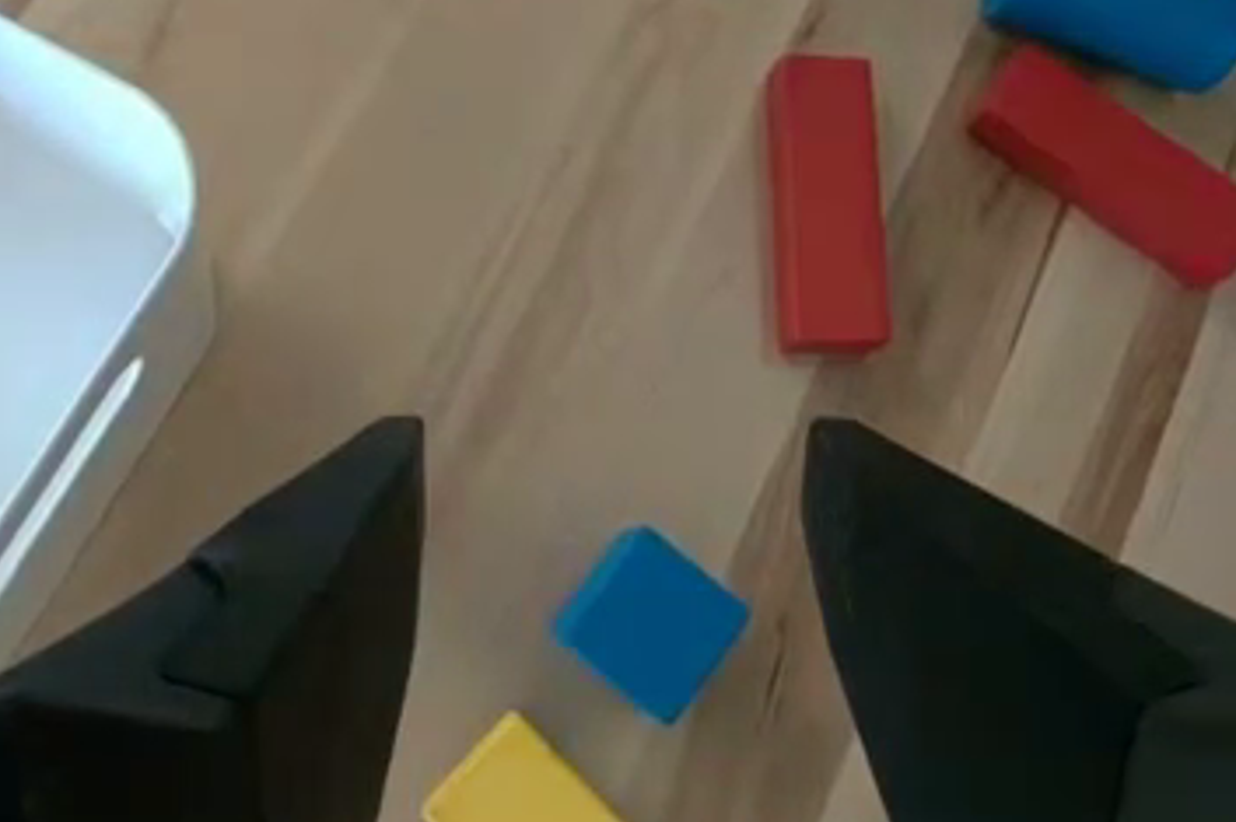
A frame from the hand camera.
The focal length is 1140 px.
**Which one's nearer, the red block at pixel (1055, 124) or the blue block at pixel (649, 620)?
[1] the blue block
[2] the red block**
1

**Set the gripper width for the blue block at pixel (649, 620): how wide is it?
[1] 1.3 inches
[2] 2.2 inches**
1

